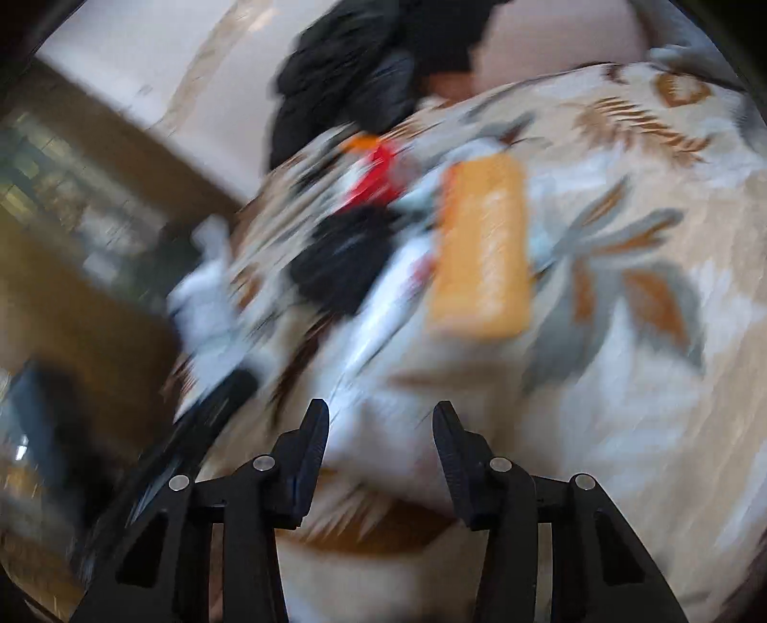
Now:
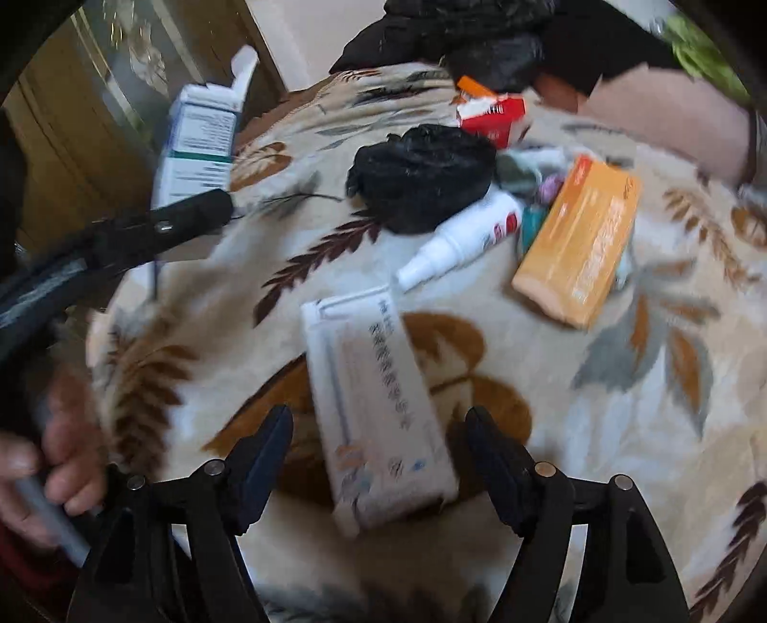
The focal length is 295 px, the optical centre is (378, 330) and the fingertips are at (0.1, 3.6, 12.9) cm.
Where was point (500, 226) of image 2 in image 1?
[420, 271]
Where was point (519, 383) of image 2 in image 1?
[472, 418]
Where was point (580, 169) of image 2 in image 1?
[452, 180]
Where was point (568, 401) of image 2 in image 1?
[520, 413]
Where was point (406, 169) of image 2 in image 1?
[317, 271]
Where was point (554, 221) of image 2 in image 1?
[445, 251]
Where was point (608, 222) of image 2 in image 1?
[491, 219]
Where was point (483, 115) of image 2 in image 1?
[366, 176]
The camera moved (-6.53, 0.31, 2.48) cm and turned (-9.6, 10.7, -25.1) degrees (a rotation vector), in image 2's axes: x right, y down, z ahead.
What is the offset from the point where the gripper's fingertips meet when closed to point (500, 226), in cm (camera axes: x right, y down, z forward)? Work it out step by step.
Match in image 1: (420, 271)
Lens distortion: too large to triangulate
Depth by eye ≈ 16.3 cm
Right of the camera ≈ 7.6 cm
Down from the camera ≈ -6.5 cm
From the fingertips = (right, down, depth) - fingertips = (7.6, -6.5, 16.3) - (0.1, 3.6, 12.9) = (7.5, -10.1, 3.4) cm
Between the fingers? no
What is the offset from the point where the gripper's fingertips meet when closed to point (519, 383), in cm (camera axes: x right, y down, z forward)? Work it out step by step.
Match in image 1: (472, 418)
Lens distortion: too large to triangulate
Depth by eye ≈ 13.0 cm
Right of the camera ≈ 6.8 cm
Down from the camera ≈ 2.6 cm
From the fingertips = (right, down, depth) - fingertips = (6.8, 2.6, 13.0) - (0.1, 3.6, 12.9) = (6.7, -1.0, 0.1) cm
Between the fingers? no
